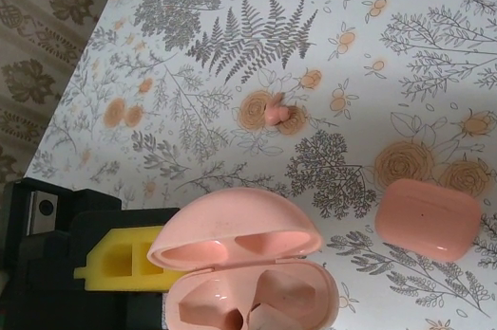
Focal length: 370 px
**Question:** I'm curious how wide the closed pink case is. Report lengths in meters. Tell me briefly.
**Answer:** Just about 0.059 metres.

**Question:** i need the depth for the closed pink case
Report lengths in meters. Tell me briefly.
**Answer:** Roughly 0.226 metres from the viewpoint.

